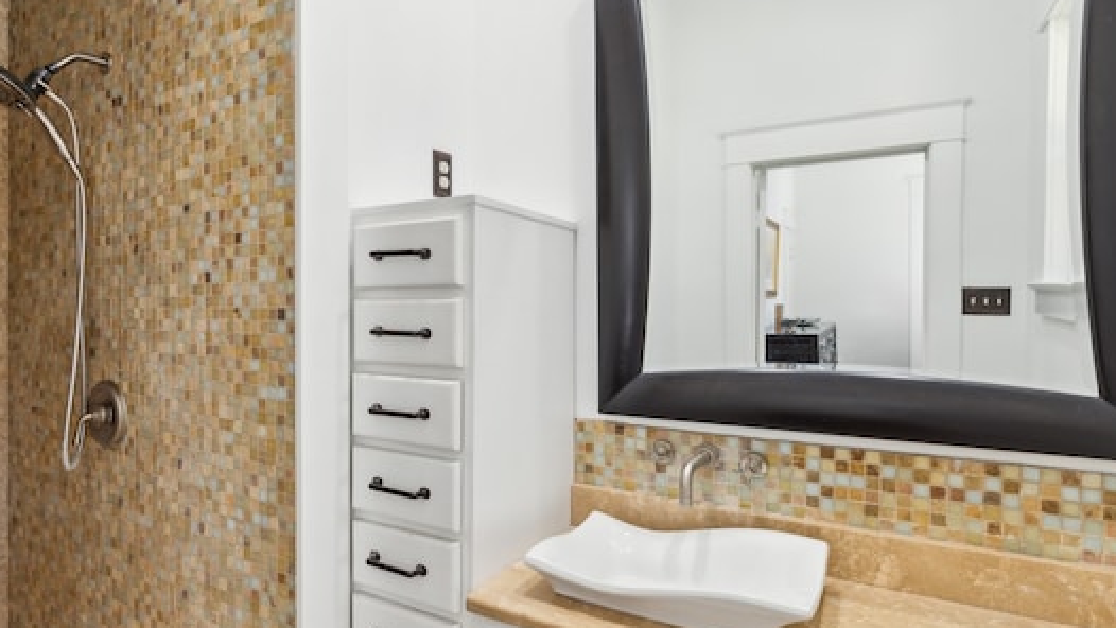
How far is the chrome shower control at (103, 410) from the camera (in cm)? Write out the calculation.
Edge pixels: (106, 379), (106, 448)
True span ≈ 17.2 cm
Span in pixels = 448 - 379 = 69 px
Focal length ≈ 660 px
Distance from the camera = focal length × true span / span in pixels = 660 × 17.2 / 69 = 164.5 cm
